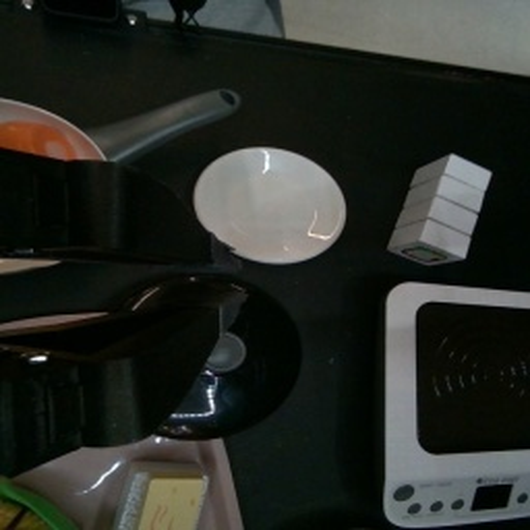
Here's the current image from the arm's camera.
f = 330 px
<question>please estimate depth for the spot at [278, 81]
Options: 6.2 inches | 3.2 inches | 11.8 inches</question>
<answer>11.8 inches</answer>
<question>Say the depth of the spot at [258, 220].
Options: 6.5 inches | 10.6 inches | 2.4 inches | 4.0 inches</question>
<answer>10.6 inches</answer>
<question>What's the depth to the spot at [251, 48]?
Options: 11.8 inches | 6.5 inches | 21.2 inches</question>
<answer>11.8 inches</answer>
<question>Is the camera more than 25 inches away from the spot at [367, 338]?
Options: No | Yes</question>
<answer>No</answer>
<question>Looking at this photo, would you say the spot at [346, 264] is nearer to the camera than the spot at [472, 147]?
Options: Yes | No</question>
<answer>Yes</answer>
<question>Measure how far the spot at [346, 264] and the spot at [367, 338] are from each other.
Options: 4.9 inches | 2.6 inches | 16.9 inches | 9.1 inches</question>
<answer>2.6 inches</answer>
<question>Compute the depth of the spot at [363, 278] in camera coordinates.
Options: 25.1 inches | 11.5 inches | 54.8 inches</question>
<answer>11.5 inches</answer>
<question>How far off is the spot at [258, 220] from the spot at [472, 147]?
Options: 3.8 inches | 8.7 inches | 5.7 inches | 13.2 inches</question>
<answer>8.7 inches</answer>
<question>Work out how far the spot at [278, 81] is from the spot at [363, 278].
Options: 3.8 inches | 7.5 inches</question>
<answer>7.5 inches</answer>
